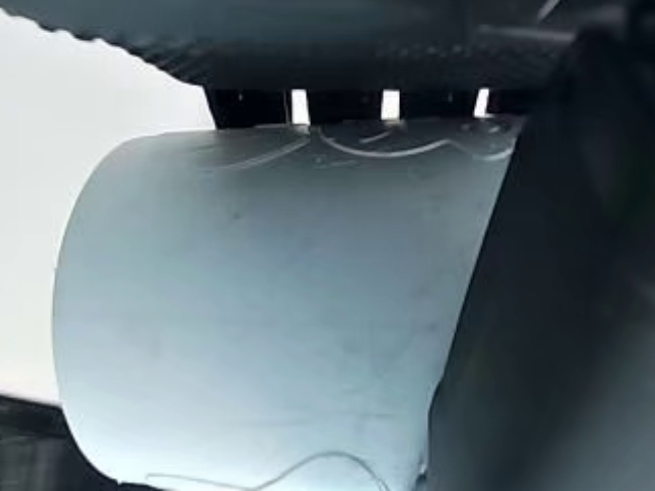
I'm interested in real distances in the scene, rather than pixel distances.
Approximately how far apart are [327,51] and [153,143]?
49mm

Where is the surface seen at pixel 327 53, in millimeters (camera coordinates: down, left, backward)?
(-22, 0, -71)

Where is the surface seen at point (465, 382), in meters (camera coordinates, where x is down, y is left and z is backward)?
(0.015, -0.015, -0.065)

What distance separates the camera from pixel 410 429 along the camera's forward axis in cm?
7.9

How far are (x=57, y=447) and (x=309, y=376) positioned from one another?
0.522 m

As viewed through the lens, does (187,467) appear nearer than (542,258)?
No

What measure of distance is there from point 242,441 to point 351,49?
5.6 cm

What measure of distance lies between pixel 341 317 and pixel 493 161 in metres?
0.030

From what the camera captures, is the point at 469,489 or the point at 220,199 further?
the point at 220,199

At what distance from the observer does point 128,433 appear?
3.81 inches

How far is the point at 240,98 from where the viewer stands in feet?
0.369

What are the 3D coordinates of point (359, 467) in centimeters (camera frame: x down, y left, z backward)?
(3.0, -0.5, -8.1)

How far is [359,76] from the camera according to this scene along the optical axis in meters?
0.089

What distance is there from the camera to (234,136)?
0.104 metres

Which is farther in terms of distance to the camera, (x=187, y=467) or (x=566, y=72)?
(x=187, y=467)

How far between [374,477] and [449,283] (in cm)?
2.8

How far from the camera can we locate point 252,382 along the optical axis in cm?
8.6

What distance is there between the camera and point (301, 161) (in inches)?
3.70

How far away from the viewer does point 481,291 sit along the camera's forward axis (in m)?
0.064

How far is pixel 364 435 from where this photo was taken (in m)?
0.081

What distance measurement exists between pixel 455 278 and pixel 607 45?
38 mm
